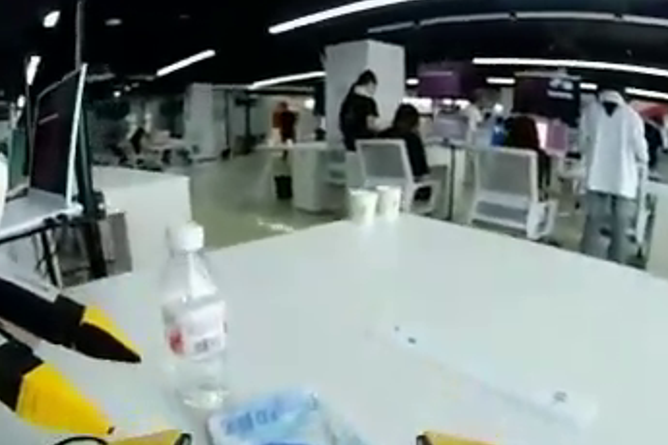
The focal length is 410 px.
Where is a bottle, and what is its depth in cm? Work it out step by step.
Location: (194, 310)
Endpoints: (163, 318), (225, 318)
Apparent size = 225 - 163 = 62 px
Real size ~ 5.5 cm
Distance = focal length * real size / apparent size = 410 * 5.5 / 62 = 36.4 cm
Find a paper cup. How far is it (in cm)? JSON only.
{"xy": [363, 202], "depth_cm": 102.6}
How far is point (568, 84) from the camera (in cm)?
248.6
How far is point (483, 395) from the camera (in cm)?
37.3
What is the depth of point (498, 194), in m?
2.395
